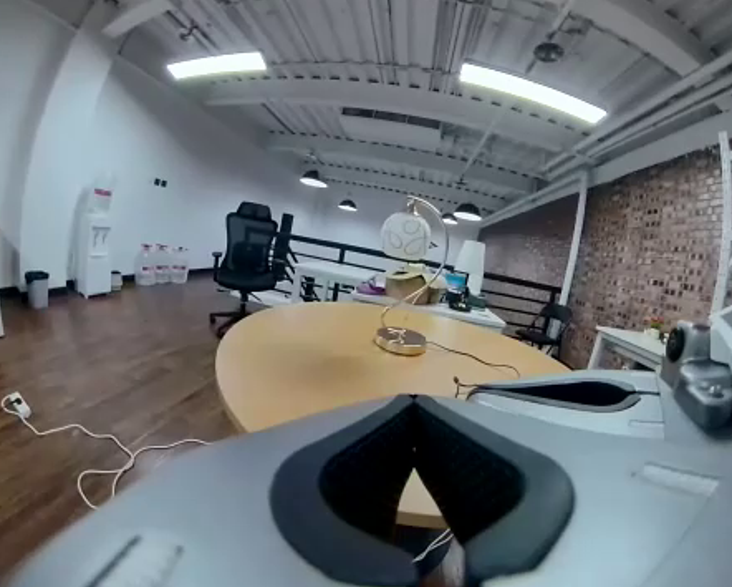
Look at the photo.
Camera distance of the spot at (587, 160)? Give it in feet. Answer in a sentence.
It's 6.6 feet away.
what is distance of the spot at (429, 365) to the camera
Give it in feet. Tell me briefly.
Somewhere near 1.9 feet.
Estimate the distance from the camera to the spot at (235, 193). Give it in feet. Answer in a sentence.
That's 14.2 feet.
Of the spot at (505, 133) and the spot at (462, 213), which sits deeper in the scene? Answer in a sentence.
The spot at (462, 213) is further away.
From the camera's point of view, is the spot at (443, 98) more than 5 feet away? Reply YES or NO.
YES.
